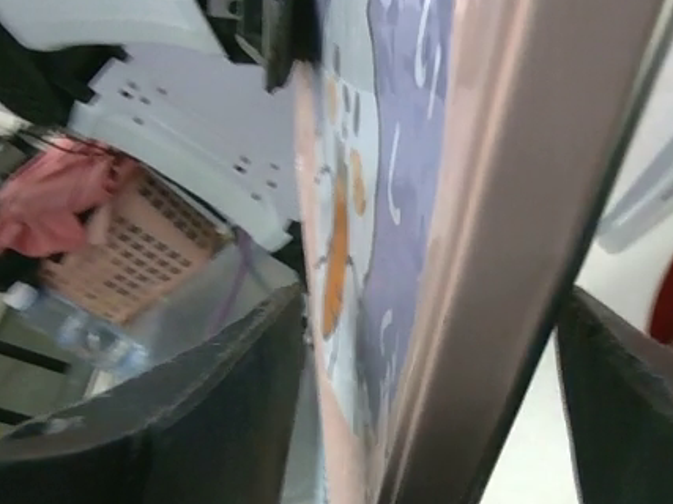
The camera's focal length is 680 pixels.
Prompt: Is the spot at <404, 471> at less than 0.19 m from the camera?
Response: Yes.

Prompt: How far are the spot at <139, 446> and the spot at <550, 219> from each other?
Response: Estimated: 0.045 m.

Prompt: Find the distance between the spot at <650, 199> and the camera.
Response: Around 0.537 m.

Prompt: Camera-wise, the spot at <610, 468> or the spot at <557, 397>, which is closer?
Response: The spot at <610, 468> is in front.

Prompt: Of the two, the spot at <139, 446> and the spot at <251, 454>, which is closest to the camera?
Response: That's the spot at <139, 446>.

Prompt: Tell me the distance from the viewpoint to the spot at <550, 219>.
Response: The depth is 0.060 m.

